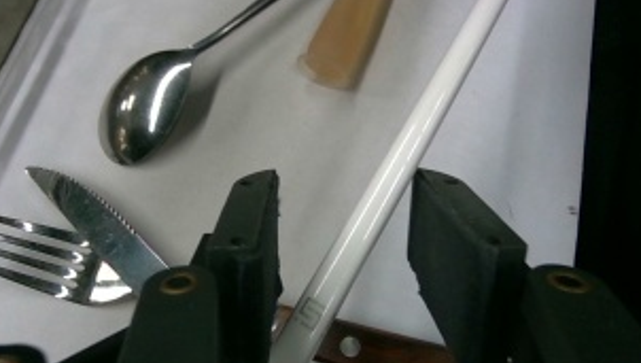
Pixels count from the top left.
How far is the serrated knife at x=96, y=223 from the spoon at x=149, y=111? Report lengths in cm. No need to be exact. 5 centimeters
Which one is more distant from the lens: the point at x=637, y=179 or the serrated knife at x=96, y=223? the point at x=637, y=179
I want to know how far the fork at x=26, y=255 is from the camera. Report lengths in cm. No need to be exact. 17 centimeters
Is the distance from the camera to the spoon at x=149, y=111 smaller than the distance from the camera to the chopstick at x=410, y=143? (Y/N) N
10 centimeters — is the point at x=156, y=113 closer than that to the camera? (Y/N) N
